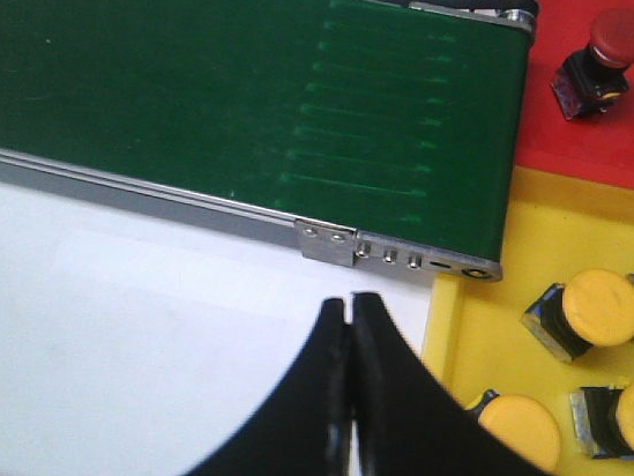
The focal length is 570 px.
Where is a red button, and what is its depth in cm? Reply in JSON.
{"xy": [623, 36], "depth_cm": 33.8}
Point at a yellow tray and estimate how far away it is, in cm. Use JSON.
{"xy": [569, 224], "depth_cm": 37.4}
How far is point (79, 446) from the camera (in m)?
0.326
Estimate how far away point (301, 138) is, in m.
0.322
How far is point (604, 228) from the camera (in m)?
0.373
